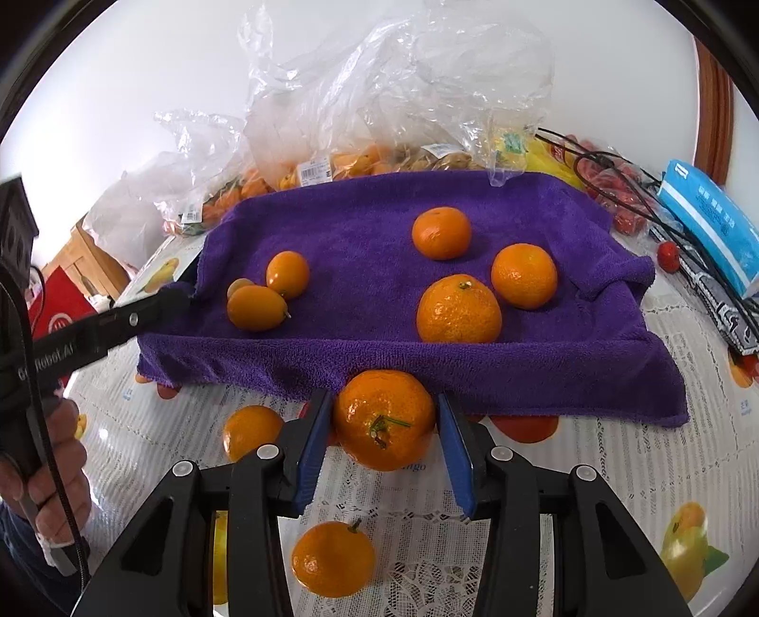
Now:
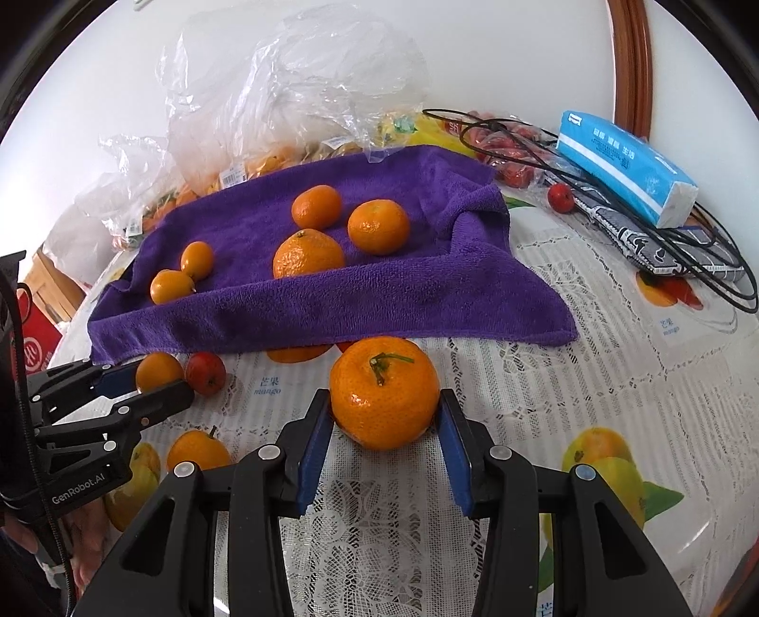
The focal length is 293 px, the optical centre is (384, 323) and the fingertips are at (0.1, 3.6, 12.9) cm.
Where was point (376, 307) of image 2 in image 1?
[541, 382]
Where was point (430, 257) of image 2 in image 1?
[610, 343]
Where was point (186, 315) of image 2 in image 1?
[297, 363]
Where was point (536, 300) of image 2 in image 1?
[670, 386]
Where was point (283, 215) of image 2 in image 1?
[388, 229]
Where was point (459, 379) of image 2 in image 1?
[604, 460]
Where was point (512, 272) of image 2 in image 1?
[663, 360]
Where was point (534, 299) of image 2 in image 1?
[669, 385]
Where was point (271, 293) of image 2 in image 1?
[439, 360]
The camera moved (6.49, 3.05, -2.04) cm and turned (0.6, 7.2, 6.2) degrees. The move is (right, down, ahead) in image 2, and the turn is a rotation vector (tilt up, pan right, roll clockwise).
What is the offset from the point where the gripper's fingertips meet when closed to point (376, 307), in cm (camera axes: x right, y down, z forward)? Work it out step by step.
Same point in image 1: (541, 382)
Lens distortion: too large to triangulate
Depth ≈ 14.2 cm
Right of the camera = (x − centre x) × depth / focal length = (376 − 384) × 14.2 / 293 = -0.4 cm
Down from the camera = (y − centre y) × depth / focal length = (307 − 323) × 14.2 / 293 = -0.8 cm
Offset = (right, down, depth) − fingertips = (-0.4, -0.8, 14.2) − (0.1, 3.6, 12.9) = (-0.5, -4.4, 1.3) cm
Between the fingers? no
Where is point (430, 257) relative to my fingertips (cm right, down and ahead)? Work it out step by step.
Same point in image 1: (610, 343)
Lens distortion: too large to triangulate
Depth ≈ 13.2 cm
Right of the camera = (x − centre x) × depth / focal length = (430 − 384) × 13.2 / 293 = 2.1 cm
Down from the camera = (y − centre y) × depth / focal length = (257 − 323) × 13.2 / 293 = -3.0 cm
Offset = (right, down, depth) − fingertips = (2.1, -3.0, 13.2) − (0.1, 3.6, 12.9) = (2.0, -6.6, 0.3) cm
Between the fingers? no
